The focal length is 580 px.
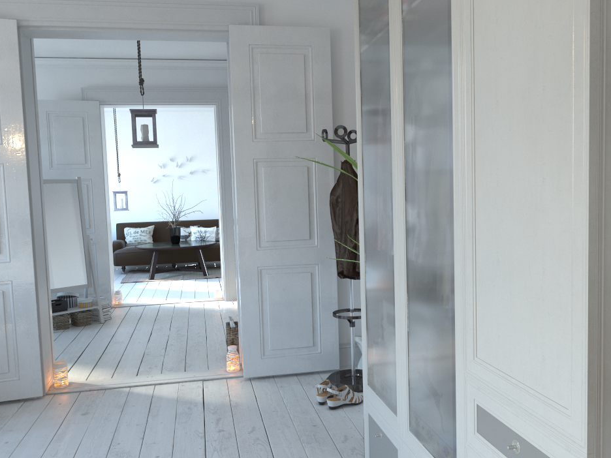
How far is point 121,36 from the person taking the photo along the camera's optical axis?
3845 mm

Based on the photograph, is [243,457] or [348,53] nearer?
[243,457]

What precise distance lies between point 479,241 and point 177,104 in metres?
5.86

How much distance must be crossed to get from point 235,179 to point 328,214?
661 mm

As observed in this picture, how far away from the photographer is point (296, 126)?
12.7ft

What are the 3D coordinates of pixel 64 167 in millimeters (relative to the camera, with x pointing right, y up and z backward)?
(-2649, 677, -6411)

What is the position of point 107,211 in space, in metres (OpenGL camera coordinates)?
(-2.29, 0.21, -6.72)

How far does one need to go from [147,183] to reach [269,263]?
726cm

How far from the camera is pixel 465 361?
146 cm

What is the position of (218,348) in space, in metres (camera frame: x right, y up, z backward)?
(-0.72, -0.98, -4.77)

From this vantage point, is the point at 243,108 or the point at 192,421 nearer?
the point at 192,421

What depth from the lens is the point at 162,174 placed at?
10.6 m

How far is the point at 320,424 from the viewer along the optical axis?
311 centimetres

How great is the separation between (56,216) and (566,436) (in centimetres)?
558

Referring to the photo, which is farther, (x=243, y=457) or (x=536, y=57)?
(x=243, y=457)

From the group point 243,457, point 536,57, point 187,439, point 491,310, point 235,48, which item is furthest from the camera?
point 235,48

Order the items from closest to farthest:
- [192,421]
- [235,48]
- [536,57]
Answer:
1. [536,57]
2. [192,421]
3. [235,48]

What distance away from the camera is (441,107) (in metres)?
3.78

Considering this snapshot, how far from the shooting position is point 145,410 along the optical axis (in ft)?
11.2

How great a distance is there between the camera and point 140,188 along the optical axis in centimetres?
1054

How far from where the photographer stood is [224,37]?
3.93 m

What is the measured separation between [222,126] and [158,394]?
3.83m

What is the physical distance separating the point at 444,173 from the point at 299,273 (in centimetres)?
116
